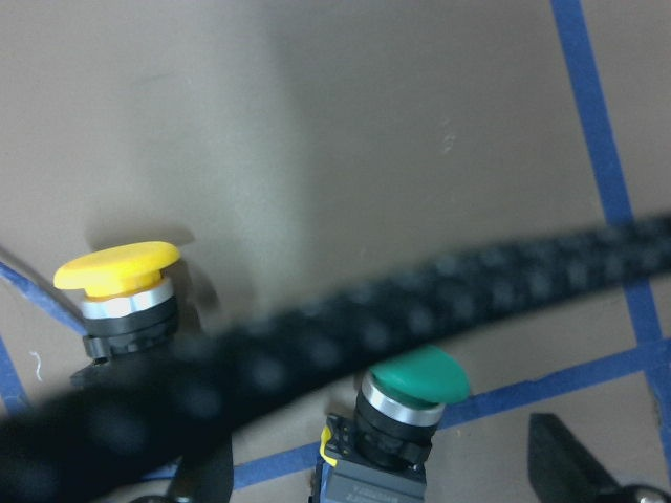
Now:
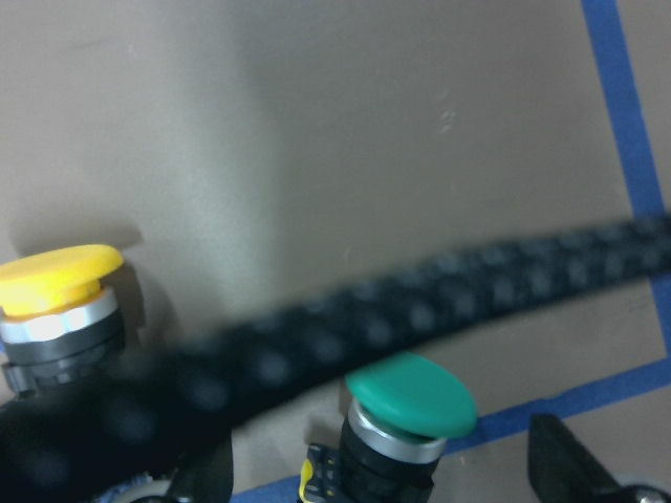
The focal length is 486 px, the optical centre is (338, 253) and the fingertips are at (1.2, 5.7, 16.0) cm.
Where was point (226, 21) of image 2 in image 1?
[268, 60]
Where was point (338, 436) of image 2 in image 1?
[352, 406]
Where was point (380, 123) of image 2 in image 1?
[392, 144]
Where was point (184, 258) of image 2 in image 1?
[227, 254]
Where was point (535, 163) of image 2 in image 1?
[523, 179]
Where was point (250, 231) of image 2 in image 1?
[282, 232]
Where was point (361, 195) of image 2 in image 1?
[375, 204]
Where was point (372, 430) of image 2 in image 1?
[382, 398]
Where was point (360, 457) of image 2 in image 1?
[371, 421]
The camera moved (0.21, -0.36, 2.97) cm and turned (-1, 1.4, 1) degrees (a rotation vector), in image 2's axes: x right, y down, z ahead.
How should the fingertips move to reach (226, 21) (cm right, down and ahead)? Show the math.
In image 1: (268, 60)
Lens distortion: small
With the camera's turn undone = (268, 60) rotated by (1, -1.4, -1) degrees = (252, 51)
Disparity in y = 51 − 21 = 30 px
Pixels from centre = 51 − 253 = -202 px
Depth = (focal length × move down − pixels from centre × move ahead) ÷ disparity = (486 × (-0.36) − (-202) × 2.97) ÷ 30 = (-174.96 − (-599.94)) ÷ 30 = 424.98 ÷ 30 = 14.2 cm
Right of the camera = (x − centre x) × depth ÷ focal length = (226 − 338) × 14.2 ÷ 486 = -3.3 cm
Down from the camera = (y − centre y) × depth ÷ focal length = (21 − 253) × 14.2 ÷ 486 = -6.8 cm
Offset = (right, down, depth) − fingertips = (-3.3, -6.8, 14.2) − (1.2, 5.7, 16.0) = (-4.5, -12.5, -1.8) cm
Between the fingers? no
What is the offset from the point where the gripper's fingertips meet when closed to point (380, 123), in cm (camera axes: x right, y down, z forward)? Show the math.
In image 1: (392, 144)
Lens distortion: small, but there's too little parallax to triangulate reliably
Estimated depth ≈ 14.8 cm
Right of the camera = (x − centre x) × depth ÷ focal length = (380 − 338) × 14.8 ÷ 486 = 1.3 cm
Down from the camera = (y − centre y) × depth ÷ focal length = (123 − 253) × 14.8 ÷ 486 = -4.0 cm
Offset = (right, down, depth) − fingertips = (1.3, -4.0, 14.8) − (1.2, 5.7, 16.0) = (0.1, -9.7, -1.2) cm
Between the fingers? no
